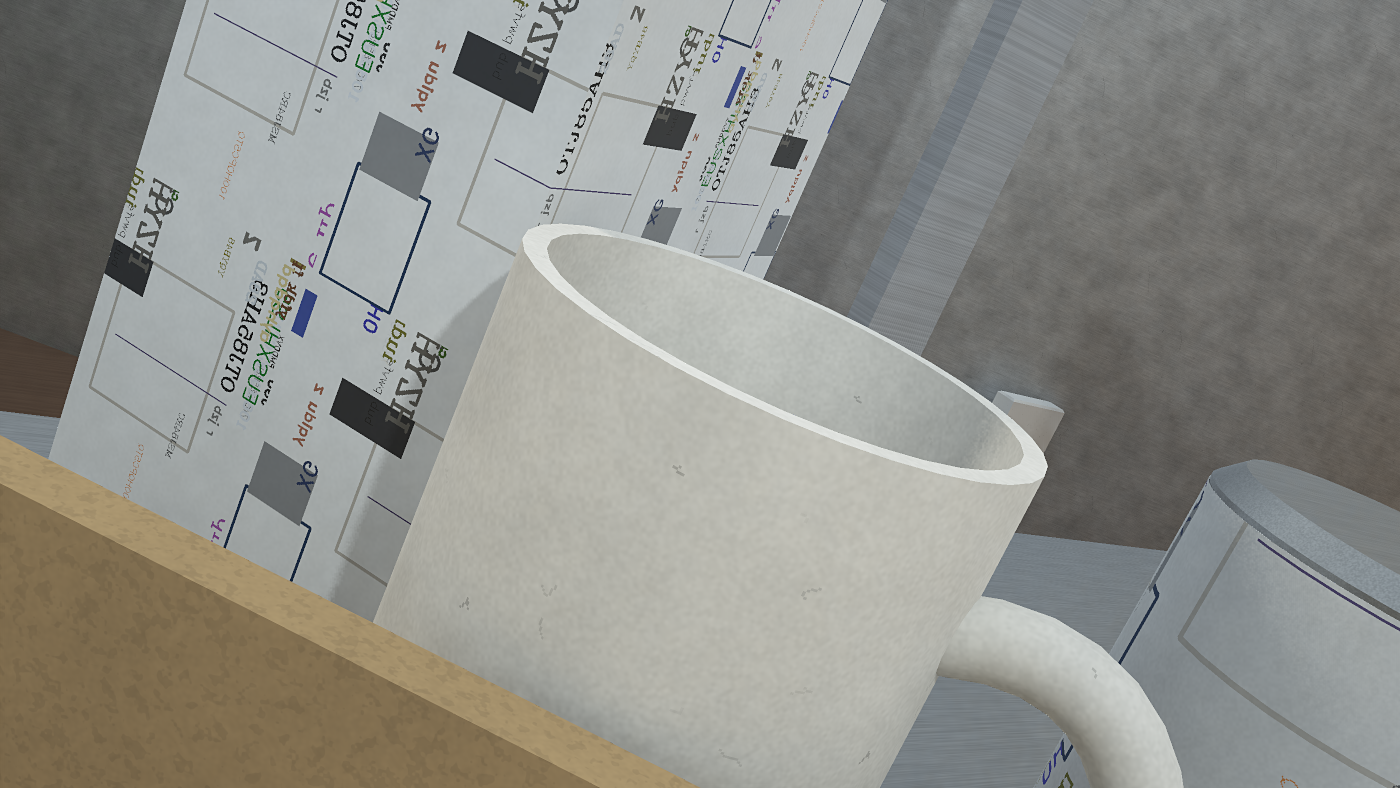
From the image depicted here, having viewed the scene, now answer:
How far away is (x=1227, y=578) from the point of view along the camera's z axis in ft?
0.677

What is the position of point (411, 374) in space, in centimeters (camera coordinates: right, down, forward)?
(-4.1, -0.3, 18.9)

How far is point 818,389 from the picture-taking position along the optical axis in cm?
19.2

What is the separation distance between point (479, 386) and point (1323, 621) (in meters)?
0.126

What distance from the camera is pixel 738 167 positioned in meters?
0.230

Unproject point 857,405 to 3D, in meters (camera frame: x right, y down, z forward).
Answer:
(0.022, 0.002, 0.190)

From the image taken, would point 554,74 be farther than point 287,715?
Yes

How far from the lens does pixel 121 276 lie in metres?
0.209

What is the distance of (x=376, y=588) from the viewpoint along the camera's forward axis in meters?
0.195

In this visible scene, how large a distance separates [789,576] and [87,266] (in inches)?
101.13

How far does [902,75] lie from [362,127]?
7.496ft

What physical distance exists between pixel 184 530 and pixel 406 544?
0.030 metres

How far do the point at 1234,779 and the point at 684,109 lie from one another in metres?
0.129

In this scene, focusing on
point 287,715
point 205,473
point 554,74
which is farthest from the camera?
point 205,473

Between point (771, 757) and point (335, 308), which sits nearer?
point (771, 757)

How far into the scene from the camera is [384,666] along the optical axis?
0.129 meters

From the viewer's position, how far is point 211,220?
0.201m

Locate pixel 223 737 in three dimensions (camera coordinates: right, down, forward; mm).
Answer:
(-47, 34, 132)

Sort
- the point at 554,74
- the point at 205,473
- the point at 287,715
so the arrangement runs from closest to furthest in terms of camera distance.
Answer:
the point at 287,715 < the point at 554,74 < the point at 205,473

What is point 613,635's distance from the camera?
5.35 inches

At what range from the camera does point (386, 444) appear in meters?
0.192

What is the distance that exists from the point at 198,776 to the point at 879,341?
10.3 centimetres

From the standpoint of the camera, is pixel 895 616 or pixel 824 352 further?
pixel 824 352
